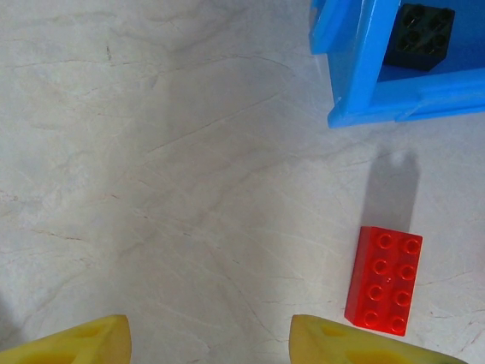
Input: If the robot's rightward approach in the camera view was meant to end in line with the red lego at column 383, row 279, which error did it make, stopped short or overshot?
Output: stopped short
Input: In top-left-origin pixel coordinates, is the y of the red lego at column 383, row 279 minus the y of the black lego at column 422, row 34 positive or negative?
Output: positive
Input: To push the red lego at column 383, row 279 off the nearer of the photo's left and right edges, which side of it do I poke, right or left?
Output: left
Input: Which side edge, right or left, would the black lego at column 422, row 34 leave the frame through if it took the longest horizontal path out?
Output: left
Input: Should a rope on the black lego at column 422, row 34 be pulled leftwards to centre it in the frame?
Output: yes
